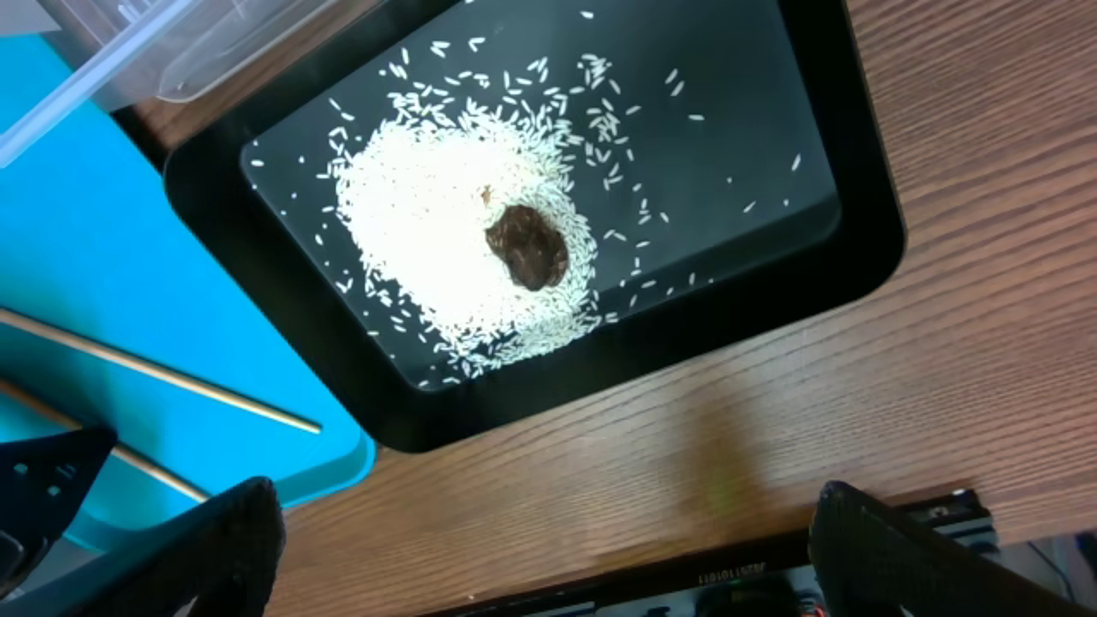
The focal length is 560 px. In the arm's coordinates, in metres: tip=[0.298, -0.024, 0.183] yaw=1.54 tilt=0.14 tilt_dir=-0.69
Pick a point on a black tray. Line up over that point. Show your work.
Black tray: at (809, 254)
Where the gripper would land: (580, 176)
Offset right in the picture ≈ 0.109 m
Offset up in the picture ≈ -0.033 m
Picture right, in the arm's axes = (cos(yaw), sin(yaw)) = (cos(1.54), sin(1.54)) = (0.031, 1.000)
Picture up, in the arm's axes = (-sin(yaw), cos(yaw)) = (-1.000, 0.031)
Move = offset right × picture right + offset up × picture up = 0.109 × (0.031, 1.000) + (-0.033) × (-1.000, 0.031) = (0.036, 0.108) m
Goal = tip + move = (0.298, -0.024) + (0.036, 0.108) = (0.334, 0.084) m
Distance to move = √(0.036² + 0.108²) = 0.114 m
Lined up to begin with (within 0.02 m)? 0.114 ≥ 0.02, so no
